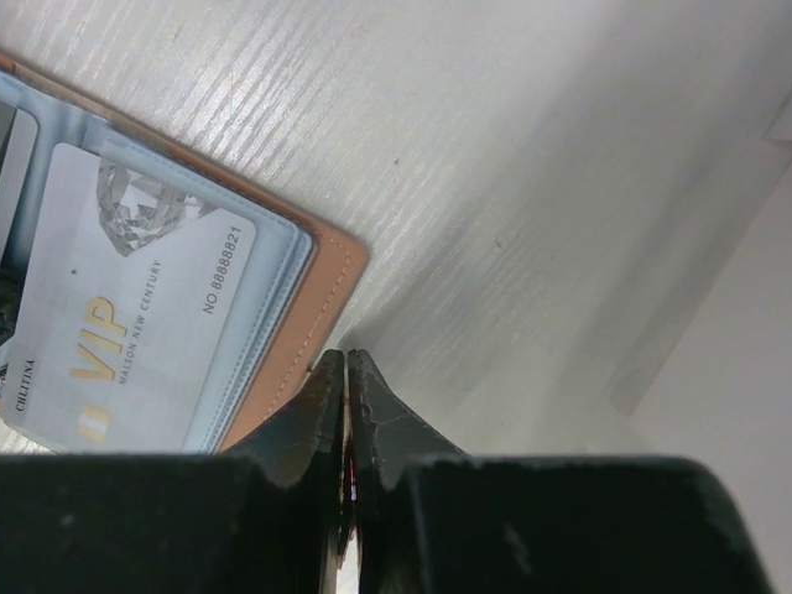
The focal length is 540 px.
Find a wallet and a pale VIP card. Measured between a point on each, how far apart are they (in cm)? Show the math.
Wallet: at (52, 166), depth ≈ 13.3 cm
Pale VIP card: at (139, 250), depth ≈ 13.7 cm
Gap across the image ≈ 2.9 cm
Depth gap = 13.7 − 13.3 = 0.4 cm
Total distance = √(gap across the image² + depth gap²) = √(2.9² + 0.4²) = 2.9 cm
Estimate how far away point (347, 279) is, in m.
0.145
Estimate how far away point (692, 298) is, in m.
0.140
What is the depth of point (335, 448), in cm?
8.1
